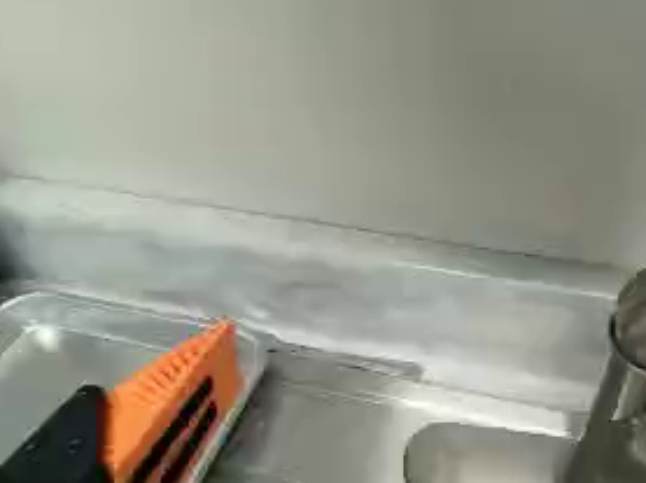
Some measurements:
Q1. Pixel [383, 36] and pixel [120, 316]: which is further from the camera?
A1. pixel [120, 316]

Q2. Looking at this photo, what's the depth of pixel [577, 376]? In meters, please.
A2. 0.385 m

Q3. How far does pixel [292, 267] lie from the point of view of this shot? In meters, please.
A3. 0.427 m

Q4. What's the depth of pixel [420, 54] in this frame? In meters, please.
A4. 0.300 m

Q5. From where the camera is, is pixel [208, 204] the more distant one compared to pixel [490, 103]? Reply YES or NO.
A5. YES

Q6. What is the distance between pixel [577, 376] and pixel [208, 204], measured point to point? In meters, please.
A6. 0.306 m

